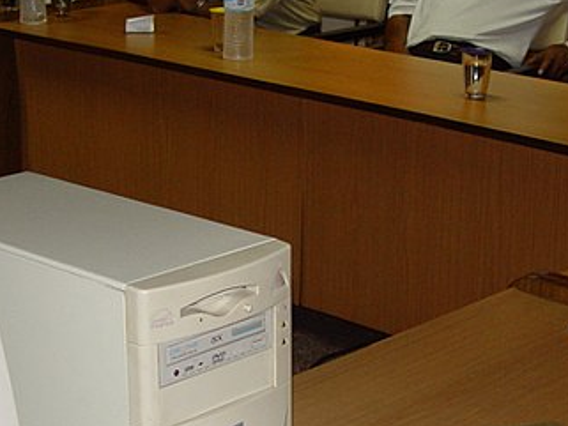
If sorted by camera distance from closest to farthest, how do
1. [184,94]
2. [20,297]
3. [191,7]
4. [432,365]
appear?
[20,297]
[432,365]
[184,94]
[191,7]

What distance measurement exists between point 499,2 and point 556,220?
5.29 ft

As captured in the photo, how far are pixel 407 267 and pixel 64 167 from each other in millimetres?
1362

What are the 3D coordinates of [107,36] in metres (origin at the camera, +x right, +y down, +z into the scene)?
(-0.53, -0.53, 4.47)

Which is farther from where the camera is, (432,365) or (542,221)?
(542,221)

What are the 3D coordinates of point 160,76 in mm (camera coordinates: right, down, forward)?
(-355, -390, 4239)

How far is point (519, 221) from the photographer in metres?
3.51

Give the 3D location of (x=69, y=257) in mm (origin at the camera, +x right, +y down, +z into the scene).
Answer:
(-202, 42, 1394)

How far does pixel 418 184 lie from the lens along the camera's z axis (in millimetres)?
3690

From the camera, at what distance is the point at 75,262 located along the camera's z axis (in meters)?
1.38

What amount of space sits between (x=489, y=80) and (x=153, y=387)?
2636 millimetres

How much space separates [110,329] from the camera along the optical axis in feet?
4.40

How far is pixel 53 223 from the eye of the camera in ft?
4.91

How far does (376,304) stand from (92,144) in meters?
1.15

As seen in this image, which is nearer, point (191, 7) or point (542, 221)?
point (542, 221)

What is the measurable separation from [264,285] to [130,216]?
183 mm

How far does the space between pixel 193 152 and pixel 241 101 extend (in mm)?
276

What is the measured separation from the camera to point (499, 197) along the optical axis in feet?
11.6

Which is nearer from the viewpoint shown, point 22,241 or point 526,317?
point 22,241

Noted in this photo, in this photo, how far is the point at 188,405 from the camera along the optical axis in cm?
137

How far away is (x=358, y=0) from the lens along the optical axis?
5.28 meters

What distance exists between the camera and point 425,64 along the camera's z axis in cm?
411

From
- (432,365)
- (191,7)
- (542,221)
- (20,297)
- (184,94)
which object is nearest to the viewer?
(20,297)
